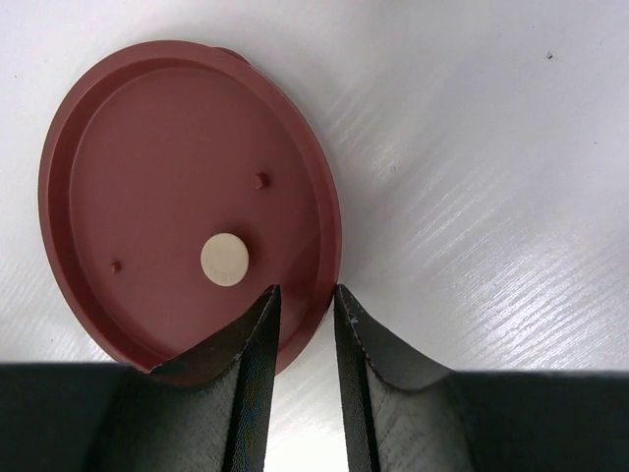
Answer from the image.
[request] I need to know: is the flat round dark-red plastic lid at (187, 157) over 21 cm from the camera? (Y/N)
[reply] N
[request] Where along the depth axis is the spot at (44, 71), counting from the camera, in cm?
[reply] 17.3 cm from the camera.
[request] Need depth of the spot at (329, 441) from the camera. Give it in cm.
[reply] Roughly 16.9 cm from the viewpoint.
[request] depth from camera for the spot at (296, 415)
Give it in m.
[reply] The camera is 0.171 m from the spot at (296, 415).
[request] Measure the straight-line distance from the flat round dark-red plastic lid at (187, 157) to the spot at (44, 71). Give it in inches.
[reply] They're about 3.3 in apart.
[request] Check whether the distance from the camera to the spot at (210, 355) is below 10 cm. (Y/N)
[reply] Y
